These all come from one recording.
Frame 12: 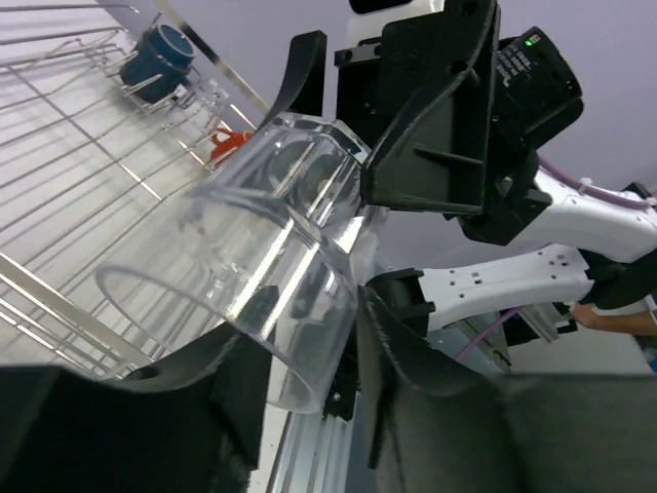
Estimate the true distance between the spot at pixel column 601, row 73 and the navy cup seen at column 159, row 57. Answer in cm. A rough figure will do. Approximately 62 centimetres.
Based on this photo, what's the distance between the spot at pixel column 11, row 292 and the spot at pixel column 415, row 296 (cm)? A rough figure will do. Approximately 39 centimetres.
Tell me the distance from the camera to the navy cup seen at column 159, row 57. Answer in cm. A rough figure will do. Approximately 47 centimetres.
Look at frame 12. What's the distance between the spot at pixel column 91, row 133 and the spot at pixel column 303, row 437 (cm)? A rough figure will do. Approximately 42 centimetres.
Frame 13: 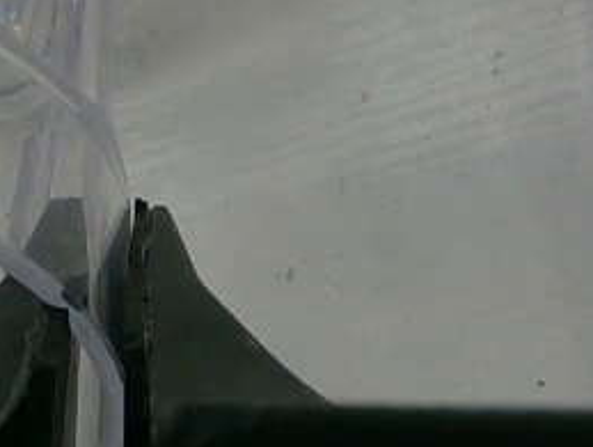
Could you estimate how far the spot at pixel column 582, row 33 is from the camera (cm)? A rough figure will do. Approximately 20 centimetres.
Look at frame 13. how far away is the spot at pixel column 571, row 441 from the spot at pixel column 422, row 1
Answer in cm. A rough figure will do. Approximately 17 centimetres.
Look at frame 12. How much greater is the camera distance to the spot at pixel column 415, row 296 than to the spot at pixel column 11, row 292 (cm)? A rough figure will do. Approximately 17 centimetres.
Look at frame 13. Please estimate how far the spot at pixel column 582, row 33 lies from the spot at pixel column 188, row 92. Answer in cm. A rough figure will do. Approximately 9 centimetres.
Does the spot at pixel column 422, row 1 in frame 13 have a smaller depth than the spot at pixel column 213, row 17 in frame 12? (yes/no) Yes.
